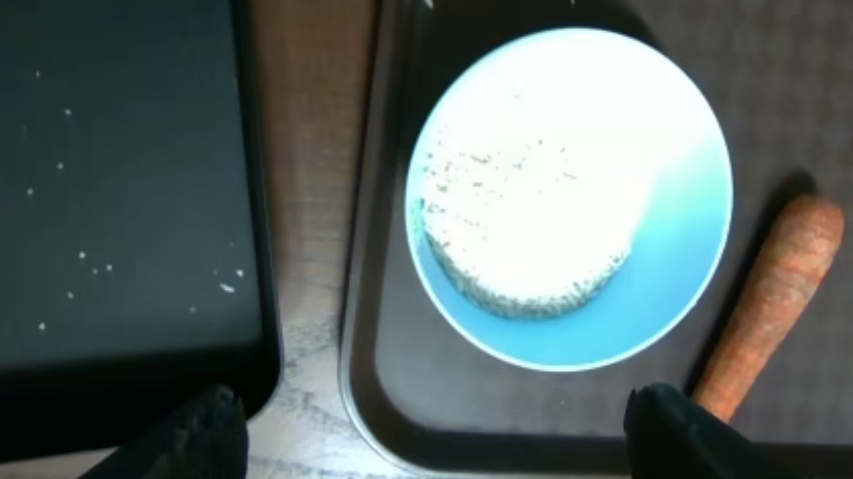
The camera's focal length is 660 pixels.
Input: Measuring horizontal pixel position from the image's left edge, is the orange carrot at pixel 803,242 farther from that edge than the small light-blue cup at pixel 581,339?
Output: yes
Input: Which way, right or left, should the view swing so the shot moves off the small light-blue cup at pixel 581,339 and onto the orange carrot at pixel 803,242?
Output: right
